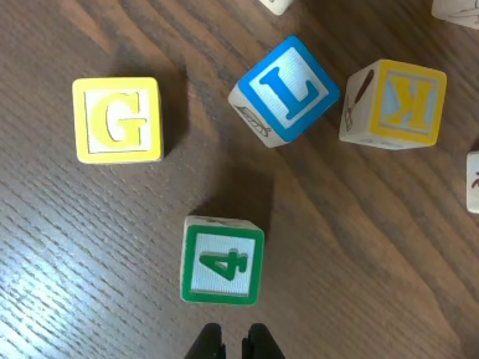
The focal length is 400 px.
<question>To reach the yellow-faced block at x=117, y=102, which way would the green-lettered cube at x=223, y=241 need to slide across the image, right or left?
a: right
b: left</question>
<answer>b: left</answer>
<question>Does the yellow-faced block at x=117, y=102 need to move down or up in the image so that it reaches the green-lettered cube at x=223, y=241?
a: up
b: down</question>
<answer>b: down</answer>
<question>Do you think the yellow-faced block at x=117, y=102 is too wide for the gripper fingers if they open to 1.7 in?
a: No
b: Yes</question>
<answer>a: No</answer>
